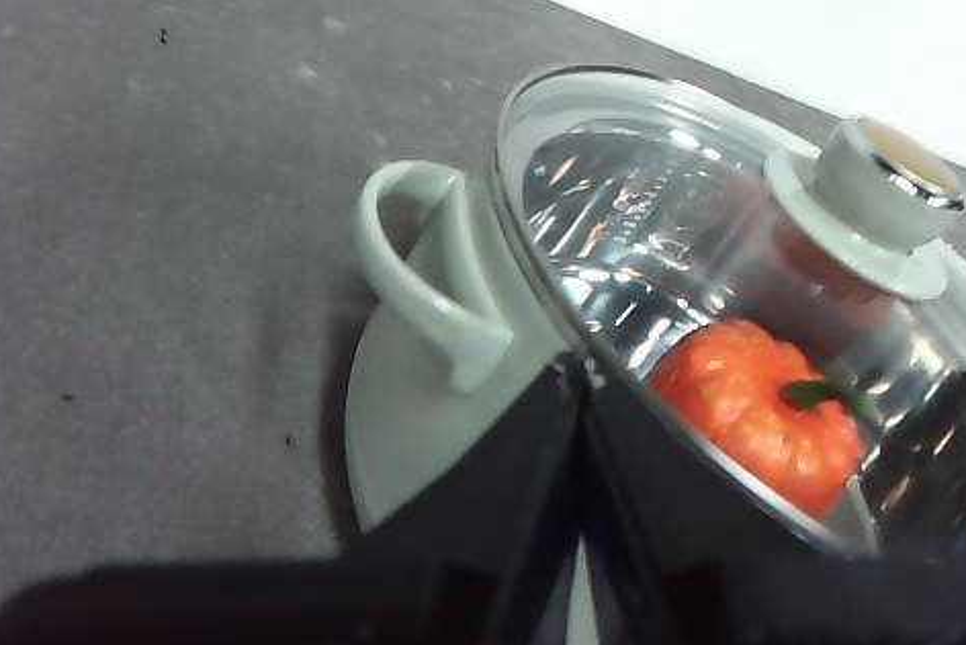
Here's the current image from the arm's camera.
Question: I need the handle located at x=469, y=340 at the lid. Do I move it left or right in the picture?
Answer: right

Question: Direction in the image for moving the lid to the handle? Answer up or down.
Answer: down

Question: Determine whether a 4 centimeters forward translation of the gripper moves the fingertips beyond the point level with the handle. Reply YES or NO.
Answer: NO

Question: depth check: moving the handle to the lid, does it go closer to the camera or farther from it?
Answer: farther

